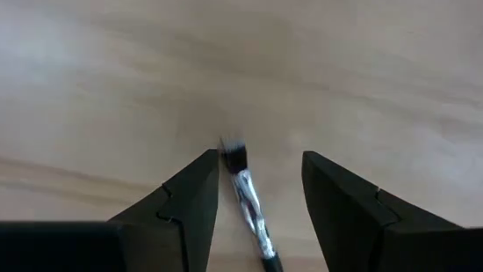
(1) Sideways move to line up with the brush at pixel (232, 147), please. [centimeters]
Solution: My estimate is 1.0 centimeters left.
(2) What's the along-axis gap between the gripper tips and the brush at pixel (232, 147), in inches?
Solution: 0.4 inches in the pointing direction.
